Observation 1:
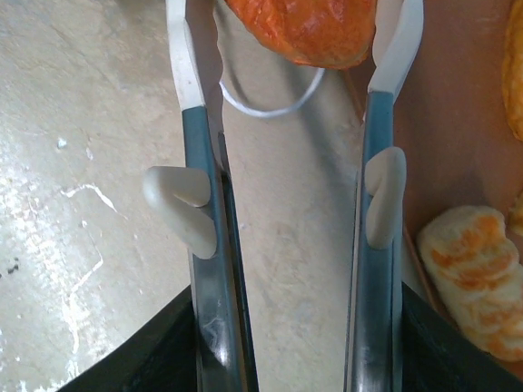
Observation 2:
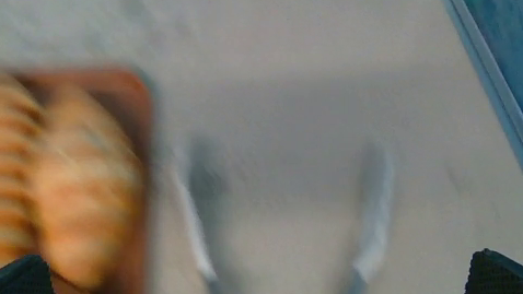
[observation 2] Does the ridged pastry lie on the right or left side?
left
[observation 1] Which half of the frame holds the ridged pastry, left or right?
right
